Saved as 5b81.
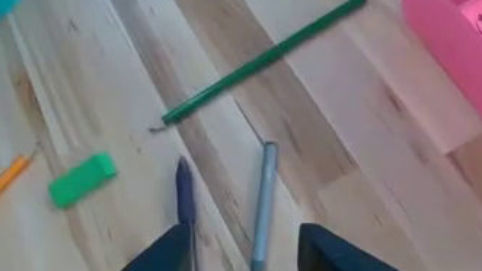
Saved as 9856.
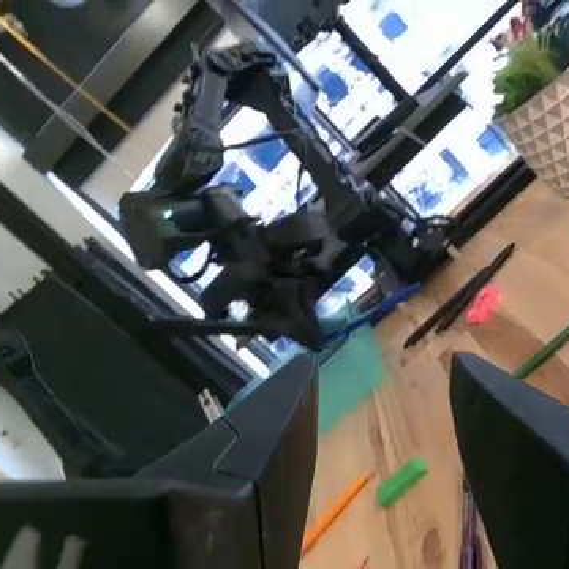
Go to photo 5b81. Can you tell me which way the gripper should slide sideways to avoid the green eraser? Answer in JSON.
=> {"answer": "right"}
